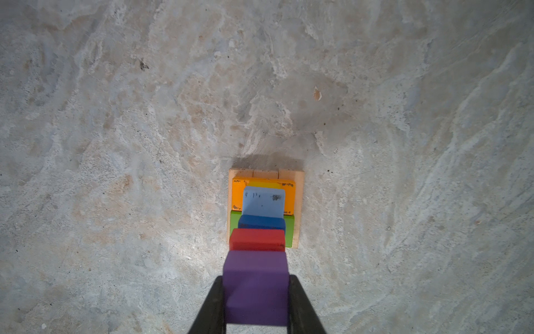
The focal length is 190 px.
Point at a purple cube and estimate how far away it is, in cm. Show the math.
Pixel: (254, 270)
Edge pixels: (223, 287), (288, 288)
Size in pixels = sqrt((288 - 223)^2 + (288 - 287)^2) = 65 px
Physical size: about 2.9 cm
Distance = focal length * physical size / size in pixels = 190 * 2.9 / 65 = 8.5 cm
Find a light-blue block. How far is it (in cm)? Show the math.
Pixel: (264, 201)
Edge pixels: (243, 200), (284, 203)
Size in pixels = sqrt((284 - 243)^2 + (203 - 200)^2) = 41 px
Physical size: about 2.8 cm
Distance = focal length * physical size / size in pixels = 190 * 2.8 / 41 = 13.0 cm
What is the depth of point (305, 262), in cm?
21.0
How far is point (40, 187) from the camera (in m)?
0.222
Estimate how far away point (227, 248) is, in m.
0.216
